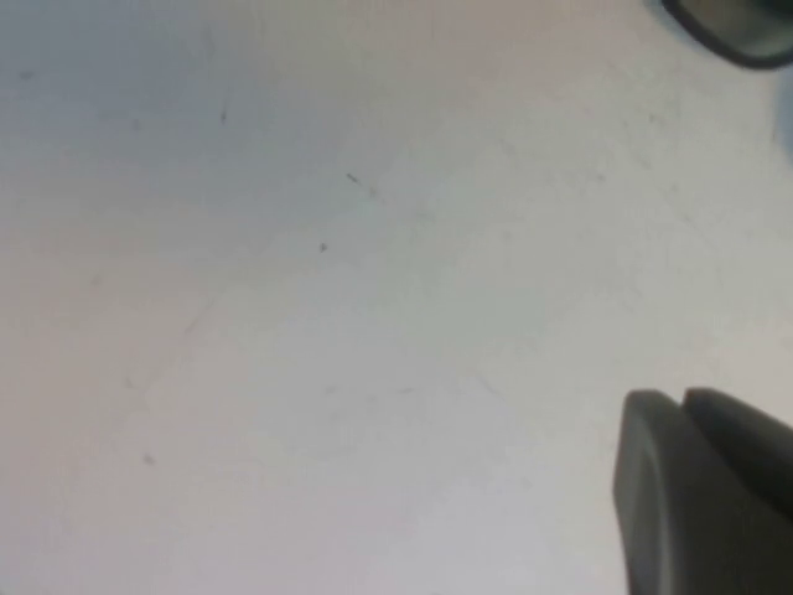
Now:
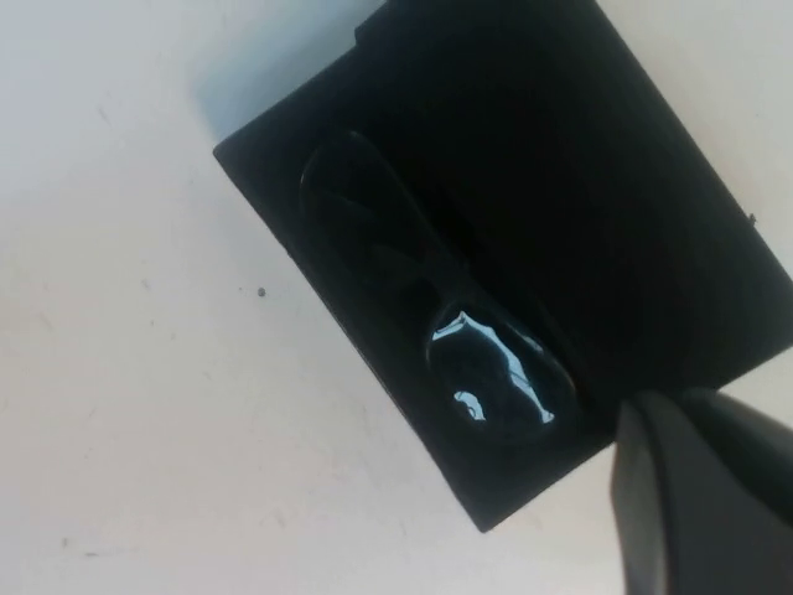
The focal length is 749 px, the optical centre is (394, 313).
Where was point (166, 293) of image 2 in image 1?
out of view
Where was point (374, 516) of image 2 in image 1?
out of view
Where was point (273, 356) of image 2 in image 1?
out of view
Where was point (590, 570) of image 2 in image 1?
out of view
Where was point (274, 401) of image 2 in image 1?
out of view
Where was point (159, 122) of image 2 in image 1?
out of view
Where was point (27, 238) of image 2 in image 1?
out of view
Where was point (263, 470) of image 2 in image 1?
out of view
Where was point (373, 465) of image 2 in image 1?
out of view
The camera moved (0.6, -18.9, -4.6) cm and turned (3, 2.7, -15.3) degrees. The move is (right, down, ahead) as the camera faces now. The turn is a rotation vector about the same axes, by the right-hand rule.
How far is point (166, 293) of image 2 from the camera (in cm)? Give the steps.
In image 1: out of view, so can't triangulate
Depth by eye ≈ 30.6 cm
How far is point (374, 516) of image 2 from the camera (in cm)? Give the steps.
In image 1: out of view, so can't triangulate
Depth by eye ≈ 30.1 cm
